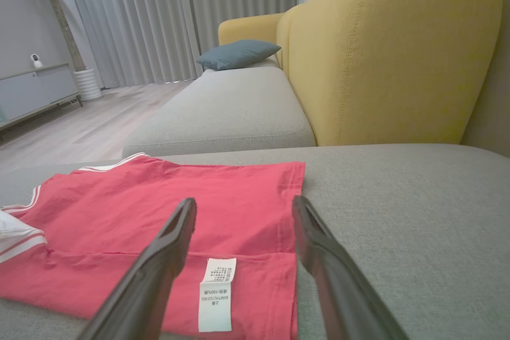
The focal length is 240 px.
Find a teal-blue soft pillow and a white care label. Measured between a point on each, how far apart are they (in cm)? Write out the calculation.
Teal-blue soft pillow: pixel (239, 54), depth ≈ 156.0 cm
White care label: pixel (215, 285), depth ≈ 19.7 cm
Gap across the image ≈ 95.0 cm
Depth gap = 156.0 − 19.7 = 136.3 cm
Distance = √(gap across the image² + depth gap²) = √(95.0² + 136.3²) = 166.1 cm
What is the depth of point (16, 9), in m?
2.320
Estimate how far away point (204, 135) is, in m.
0.642
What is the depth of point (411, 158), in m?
0.371
